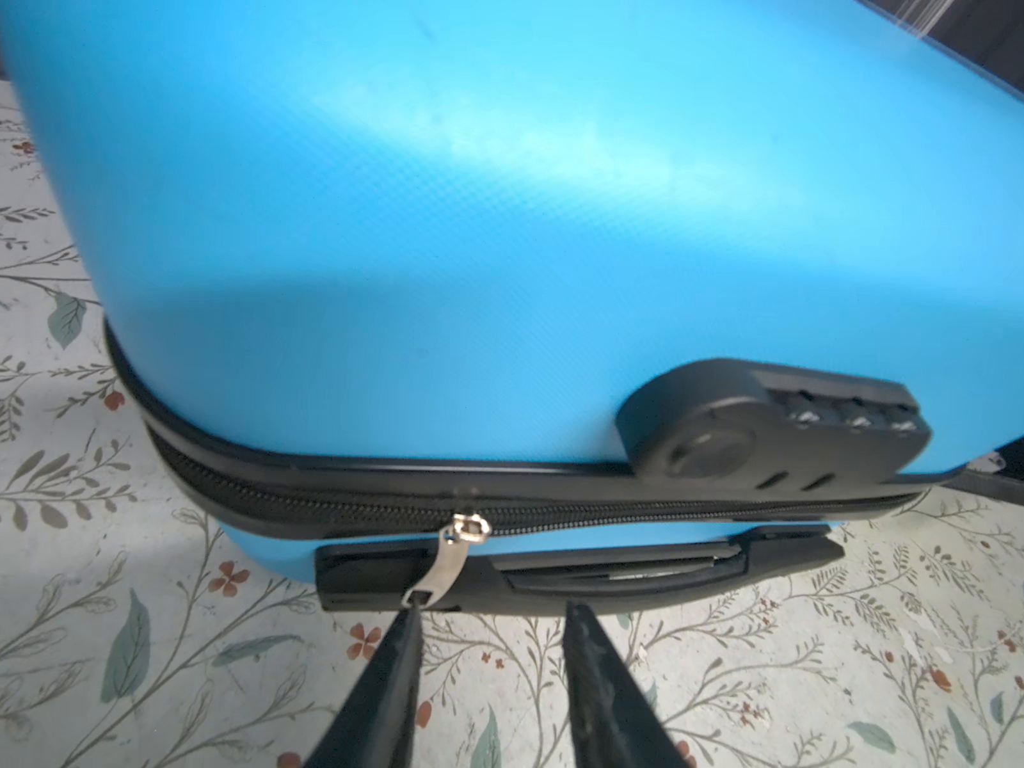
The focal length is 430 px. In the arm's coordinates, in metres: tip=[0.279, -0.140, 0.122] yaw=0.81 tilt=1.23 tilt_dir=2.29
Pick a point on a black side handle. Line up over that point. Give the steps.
Black side handle: at (625, 580)
Going straight down, the gripper lands at: (417, 716)
Gap right in the image ≈ 0.061 m
Gap up in the image ≈ 0.030 m
Image right, in the arm's axes = (cos(yaw), sin(yaw)) = (cos(0.81), sin(0.81)) = (0.689, 0.724)
Image up, in the arm's axes = (-sin(yaw), cos(yaw)) = (-0.724, 0.689)
Move = gap right × image right + gap up × image up = 0.061 × (0.689, 0.724) + 0.030 × (-0.724, 0.689) = (0.020, 0.065) m
Target = tip + move = (0.279, -0.140) + (0.020, 0.065) = (0.299, -0.075) m
Distance to move = √(0.020² + 0.065²) = 0.068 m
Lined up before the move (within 0.02 m)? 0.068 ≥ 0.02, so no
